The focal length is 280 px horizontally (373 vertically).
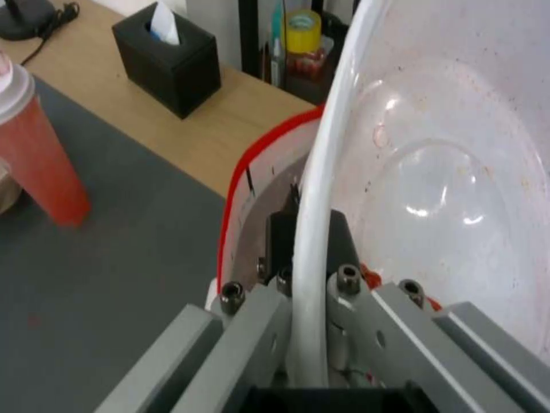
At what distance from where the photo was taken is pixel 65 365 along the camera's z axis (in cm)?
37.1

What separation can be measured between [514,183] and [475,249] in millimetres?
40

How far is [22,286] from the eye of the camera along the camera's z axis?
0.42 m

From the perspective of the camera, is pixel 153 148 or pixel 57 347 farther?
pixel 153 148

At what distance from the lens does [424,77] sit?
0.579 ft

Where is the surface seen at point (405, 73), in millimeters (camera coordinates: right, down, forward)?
(81, -63, 174)

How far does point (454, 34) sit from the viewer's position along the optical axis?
0.17m

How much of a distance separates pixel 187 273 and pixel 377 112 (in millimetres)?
355

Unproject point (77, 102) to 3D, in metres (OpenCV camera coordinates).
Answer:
(-0.452, -0.179, 0.628)

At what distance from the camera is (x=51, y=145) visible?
397 mm

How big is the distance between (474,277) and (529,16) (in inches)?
4.81

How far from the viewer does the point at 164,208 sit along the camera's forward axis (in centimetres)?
49.3

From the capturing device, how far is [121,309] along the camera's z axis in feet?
1.34

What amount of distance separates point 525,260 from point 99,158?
63.7 cm

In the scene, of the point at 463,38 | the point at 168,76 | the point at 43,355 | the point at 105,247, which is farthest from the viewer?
the point at 168,76

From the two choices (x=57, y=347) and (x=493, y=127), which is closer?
(x=493, y=127)

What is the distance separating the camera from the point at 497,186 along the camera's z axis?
181 millimetres

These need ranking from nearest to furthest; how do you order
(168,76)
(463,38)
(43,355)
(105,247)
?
(463,38) → (43,355) → (105,247) → (168,76)

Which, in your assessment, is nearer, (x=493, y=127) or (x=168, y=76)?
(x=493, y=127)

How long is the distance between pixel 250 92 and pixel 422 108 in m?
0.53

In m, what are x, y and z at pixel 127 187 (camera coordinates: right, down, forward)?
(-0.275, -0.027, 0.512)

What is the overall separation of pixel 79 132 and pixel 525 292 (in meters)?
0.72

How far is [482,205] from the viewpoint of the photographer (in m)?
0.18
